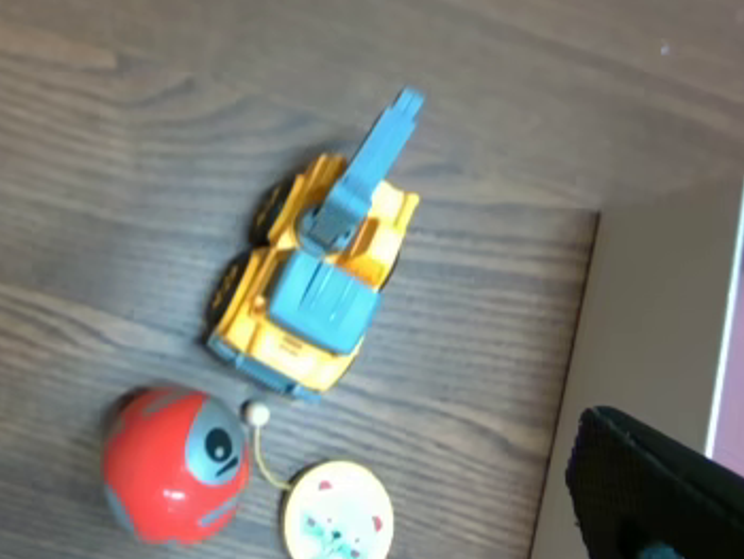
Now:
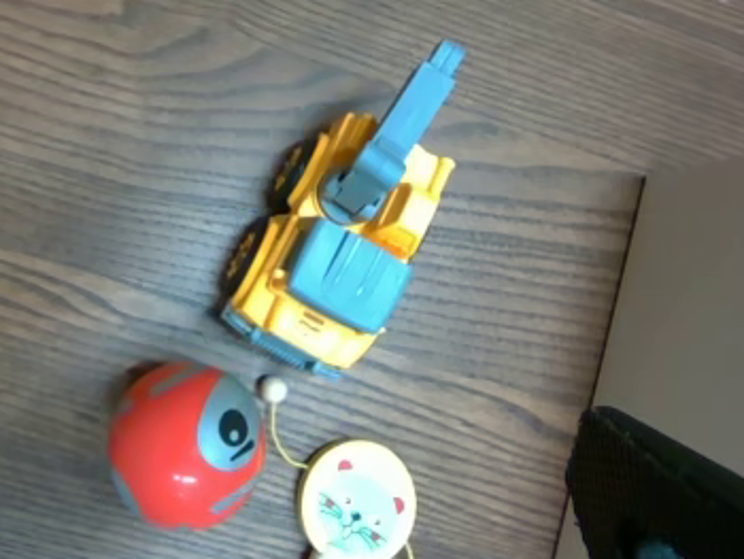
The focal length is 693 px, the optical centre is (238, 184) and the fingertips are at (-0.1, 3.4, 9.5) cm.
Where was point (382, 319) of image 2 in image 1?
[355, 341]
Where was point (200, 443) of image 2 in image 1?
[188, 459]
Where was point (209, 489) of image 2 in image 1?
[197, 504]
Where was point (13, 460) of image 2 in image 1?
[11, 483]
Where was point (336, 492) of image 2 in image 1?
[317, 511]
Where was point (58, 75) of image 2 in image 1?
[56, 123]
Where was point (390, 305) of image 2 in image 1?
[361, 328]
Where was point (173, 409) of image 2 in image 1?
[162, 428]
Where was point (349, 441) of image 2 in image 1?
[329, 462]
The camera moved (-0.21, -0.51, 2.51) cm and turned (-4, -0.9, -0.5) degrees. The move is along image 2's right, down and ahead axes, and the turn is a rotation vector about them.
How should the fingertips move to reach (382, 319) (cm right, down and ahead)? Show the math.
In image 1: (355, 341)
Lens distortion: small
With the camera's turn undone = (355, 341) rotated by (4, 0.9, 0.5) degrees = (363, 292)
Parallax in y = 292 - 319 = -27 px
Pixels from centre = 292 - 184 = 108 px
Depth = (focal length * move down - pixels from centre * move ahead) / parallax = (693 * (-0.51) - 108 * 2.51) / (-27) = (-353.43 - 271.08) / (-27) = -624.51 / (-27) = 23.1 cm
Right of the camera = (x - centre x) * depth / focal length = (382 - 238) * 23.1 / 693 = 4.8 cm
Down from the camera = (y - centre y) * depth / focal length = (319 - 184) * 23.1 / 693 = 4.5 cm
Offset = (right, down, depth) - fingertips = (4.8, 4.5, 23.1) - (-0.1, 3.4, 9.5) = (4.9, 1.1, 13.6) cm
Between the fingers? no
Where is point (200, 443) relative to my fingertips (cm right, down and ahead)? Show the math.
In image 1: (188, 459)
Lens distortion: small
With the camera's turn undone = (188, 459) rotated by (4, 0.9, 0.5) degrees = (198, 404)
Parallax in y = 404 - 443 = -39 px
Pixels from centre = 404 - 184 = 220 px
Depth = (focal length * move down - pixels from centre * move ahead) / parallax = (693 * (-0.51) - 220 * 2.51) / (-39) = (-353.43 - 552.2) / (-39) = -905.63 / (-39) = 23.2 cm
Right of the camera = (x - centre x) * depth / focal length = (200 - 238) * 23.2 / 693 = -1.3 cm
Down from the camera = (y - centre y) * depth / focal length = (443 - 184) * 23.2 / 693 = 8.7 cm
Offset = (right, down, depth) - fingertips = (-1.3, 8.7, 23.2) - (-0.1, 3.4, 9.5) = (-1.2, 5.3, 13.7) cm
Between the fingers? no
